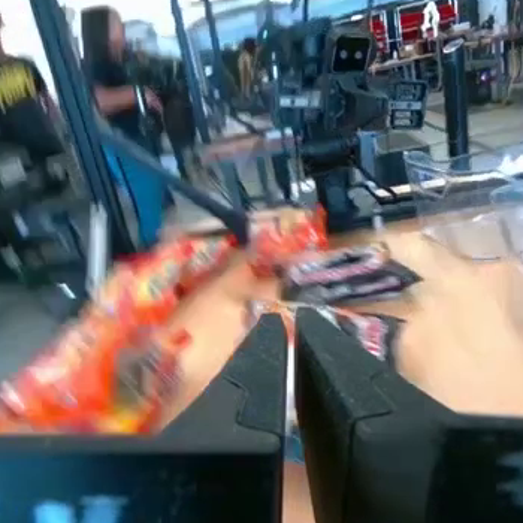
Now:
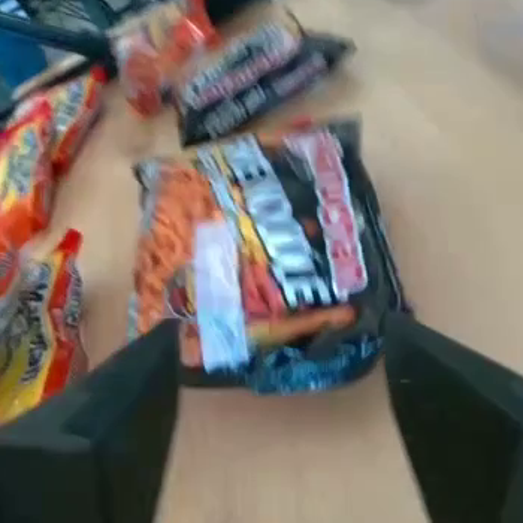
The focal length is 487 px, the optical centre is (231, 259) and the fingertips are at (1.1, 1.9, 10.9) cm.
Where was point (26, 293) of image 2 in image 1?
[144, 360]
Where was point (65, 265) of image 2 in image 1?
[174, 353]
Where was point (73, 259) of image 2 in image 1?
[181, 351]
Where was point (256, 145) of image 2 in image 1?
[331, 313]
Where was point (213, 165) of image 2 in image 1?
[300, 315]
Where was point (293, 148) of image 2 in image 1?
[354, 320]
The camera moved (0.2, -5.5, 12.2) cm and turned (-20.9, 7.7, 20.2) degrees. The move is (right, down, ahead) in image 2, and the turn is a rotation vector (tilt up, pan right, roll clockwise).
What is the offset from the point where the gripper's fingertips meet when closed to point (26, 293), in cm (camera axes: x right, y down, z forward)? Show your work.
In image 1: (144, 360)
Lens distortion: small
Without the rotation = (144, 360) rotated by (20.9, -7.7, -20.2) degrees = (87, 220)
Shift in y = 220 - 293 = -73 px
Pixels from centre = 220 - 259 = -39 px
Depth = (focal length * move down - pixels from centre * move ahead) / shift = (487 * (-5.5) - (-39) * 12.2) / (-73) = (-2678.5 - (-475.8)) / (-73) = -2202.7 / (-73) = 30.2 cm
Right of the camera = (x - centre x) * depth / focal length = (26 - 231) * 30.2 / 487 = -12.7 cm
Down from the camera = (y - centre y) * depth / focal length = (293 - 259) * 30.2 / 487 = 2.1 cm
Offset = (right, down, depth) - fingertips = (-12.7, 2.1, 30.2) - (1.1, 1.9, 10.9) = (-13.8, 0.2, 19.3) cm
Between the fingers? no
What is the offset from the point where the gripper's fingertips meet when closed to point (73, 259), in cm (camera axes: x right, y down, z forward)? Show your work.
In image 1: (181, 351)
Lens distortion: small
Without the rotation = (181, 351) rotated by (20.9, -7.7, -20.2) degrees = (119, 199)
Shift in y = 199 - 259 = -60 px
Pixels from centre = 199 - 259 = -60 px
Depth = (focal length * move down - pixels from centre * move ahead) / shift = (487 * (-5.5) - (-60) * 12.2) / (-60) = (-2678.5 - (-732)) / (-60) = -1946.5 / (-60) = 32.4 cm
Right of the camera = (x - centre x) * depth / focal length = (73 - 231) * 32.4 / 487 = -10.5 cm
Down from the camera = (y - centre y) * depth / focal length = (259 - 259) * 32.4 / 487 = 0.0 cm
Offset = (right, down, depth) - fingertips = (-10.5, 0.0, 32.4) - (1.1, 1.9, 10.9) = (-11.6, -1.9, 21.5) cm
Between the fingers? no
